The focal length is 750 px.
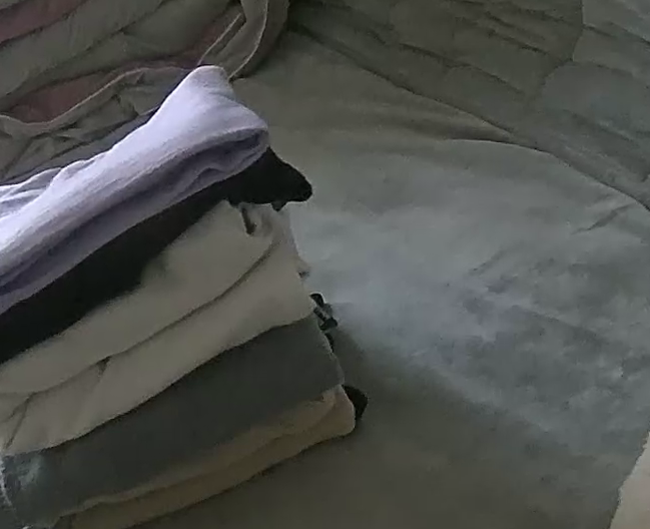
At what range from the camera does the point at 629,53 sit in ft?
1.619

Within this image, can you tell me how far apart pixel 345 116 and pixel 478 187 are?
21.0 centimetres

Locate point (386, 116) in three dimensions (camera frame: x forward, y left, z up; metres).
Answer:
(0.673, -0.056, 0.135)

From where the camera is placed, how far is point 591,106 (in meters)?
0.510

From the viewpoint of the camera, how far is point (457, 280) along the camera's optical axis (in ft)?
1.509

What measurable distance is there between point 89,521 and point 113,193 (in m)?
0.179

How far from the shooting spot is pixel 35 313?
0.303 m

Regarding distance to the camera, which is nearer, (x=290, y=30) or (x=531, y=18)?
(x=531, y=18)

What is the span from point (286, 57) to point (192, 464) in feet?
2.172

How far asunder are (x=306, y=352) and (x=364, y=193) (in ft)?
0.847

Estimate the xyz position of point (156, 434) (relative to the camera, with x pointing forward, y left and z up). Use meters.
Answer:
(0.332, 0.078, -0.077)

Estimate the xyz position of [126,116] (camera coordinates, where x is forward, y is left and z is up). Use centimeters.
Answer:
(89.6, 24.4, 18.7)

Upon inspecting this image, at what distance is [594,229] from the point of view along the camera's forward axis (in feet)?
1.472

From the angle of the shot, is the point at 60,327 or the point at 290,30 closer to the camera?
the point at 60,327

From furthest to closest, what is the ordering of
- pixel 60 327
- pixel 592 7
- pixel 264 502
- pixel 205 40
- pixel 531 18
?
pixel 205 40
pixel 531 18
pixel 592 7
pixel 264 502
pixel 60 327

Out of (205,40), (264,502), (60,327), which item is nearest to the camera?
(60,327)

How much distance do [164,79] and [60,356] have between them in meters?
0.657

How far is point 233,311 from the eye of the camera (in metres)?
0.321

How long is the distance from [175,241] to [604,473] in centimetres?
21.8

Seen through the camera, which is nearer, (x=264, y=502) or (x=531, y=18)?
(x=264, y=502)

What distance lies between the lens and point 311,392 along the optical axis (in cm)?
33.9

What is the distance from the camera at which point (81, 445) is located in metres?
0.329

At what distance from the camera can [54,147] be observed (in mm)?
885
